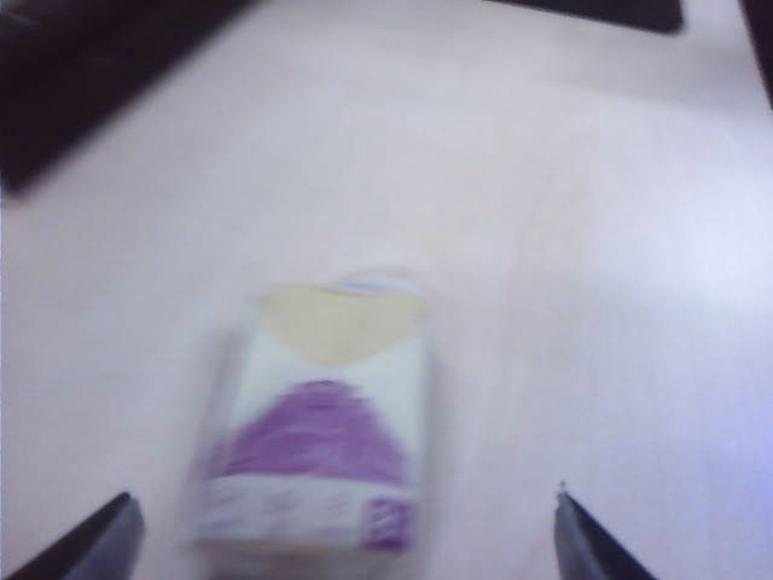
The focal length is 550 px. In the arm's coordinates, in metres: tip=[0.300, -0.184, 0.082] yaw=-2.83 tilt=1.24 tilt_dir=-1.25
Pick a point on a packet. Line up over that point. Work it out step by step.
Packet: pixel (320, 417)
Spot straight below the gripper: (353, 561)
Error right in the picture ≈ -0.011 m
Error up in the picture ≈ 0.032 m
Picture right, in the arm's axes = (cos(yaw), sin(yaw)) = (cos(-2.83), sin(-2.83)) = (-0.952, -0.307)
Picture up, in the arm's axes = (-sin(yaw), cos(yaw)) = (0.307, -0.952)
Move = error right × picture right + error up × picture up = -0.011 × (-0.952, -0.307) + 0.032 × (0.307, -0.952) = (0.020, -0.027) m
Target = tip + move = (0.300, -0.184) + (0.020, -0.027) = (0.320, -0.211) m
Distance to move = √(0.020² + (-0.027)²) = 0.034 m
Lined up before moving (within 0.02 m)? 0.034 ≥ 0.02, so no
